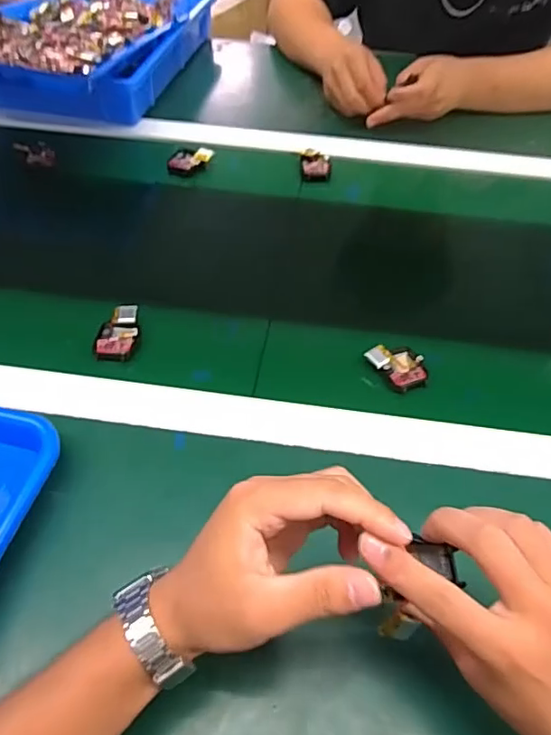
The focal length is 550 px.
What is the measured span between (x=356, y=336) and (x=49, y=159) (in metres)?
0.45

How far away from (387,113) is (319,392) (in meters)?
0.44

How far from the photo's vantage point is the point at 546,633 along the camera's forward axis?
0.799 ft

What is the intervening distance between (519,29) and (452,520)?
35.18 inches

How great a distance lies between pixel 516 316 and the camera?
3.977ft

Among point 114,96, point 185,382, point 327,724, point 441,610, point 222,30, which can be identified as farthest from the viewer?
point 222,30

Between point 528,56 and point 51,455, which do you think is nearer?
point 51,455

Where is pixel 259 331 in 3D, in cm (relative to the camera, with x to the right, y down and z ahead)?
(-1.4, -3.3, 52.3)

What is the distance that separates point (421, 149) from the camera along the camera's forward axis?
2.361 ft

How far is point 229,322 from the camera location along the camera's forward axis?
0.53 metres

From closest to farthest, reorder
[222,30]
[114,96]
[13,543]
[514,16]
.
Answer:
[13,543] → [114,96] → [514,16] → [222,30]

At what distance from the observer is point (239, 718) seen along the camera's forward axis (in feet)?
1.08

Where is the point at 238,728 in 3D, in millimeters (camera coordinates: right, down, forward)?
(-23, 220, 328)

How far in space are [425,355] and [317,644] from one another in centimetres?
25.9

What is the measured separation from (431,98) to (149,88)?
364 mm

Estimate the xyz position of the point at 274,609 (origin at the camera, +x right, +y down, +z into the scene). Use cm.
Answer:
(0.0, 10.8, 24.1)

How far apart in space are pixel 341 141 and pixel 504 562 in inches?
23.27

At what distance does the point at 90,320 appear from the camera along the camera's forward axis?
21.17 inches

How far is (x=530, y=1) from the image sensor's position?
78.7 centimetres

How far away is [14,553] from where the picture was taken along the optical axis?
38.3cm

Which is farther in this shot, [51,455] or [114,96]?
[114,96]

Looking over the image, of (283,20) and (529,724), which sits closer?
(529,724)

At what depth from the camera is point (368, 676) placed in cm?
34.4
